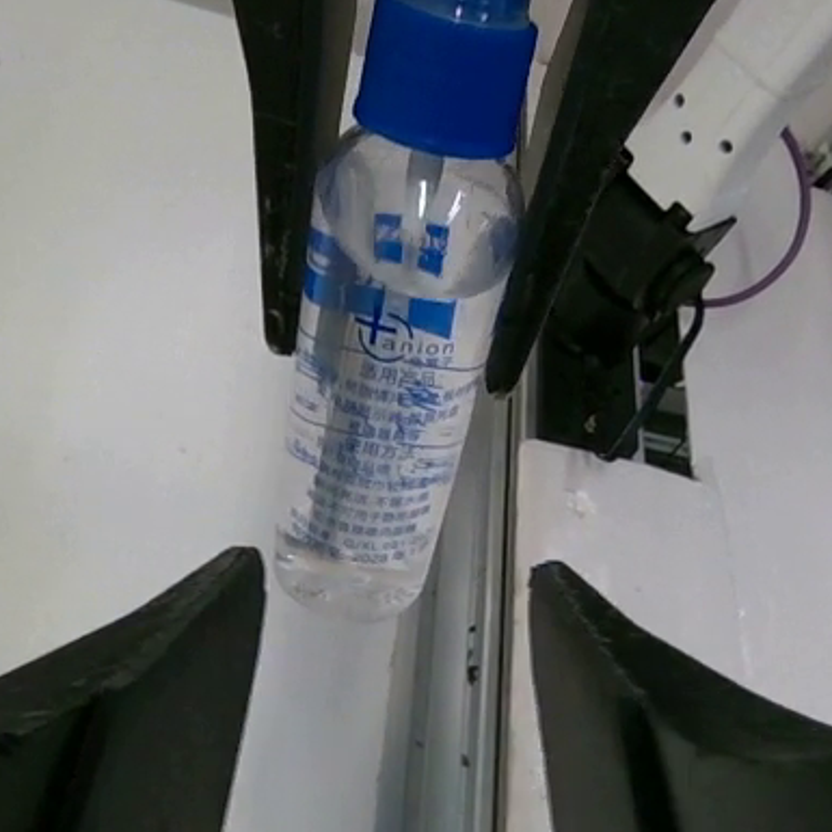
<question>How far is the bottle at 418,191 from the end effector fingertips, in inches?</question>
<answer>about 2.6 in</answer>
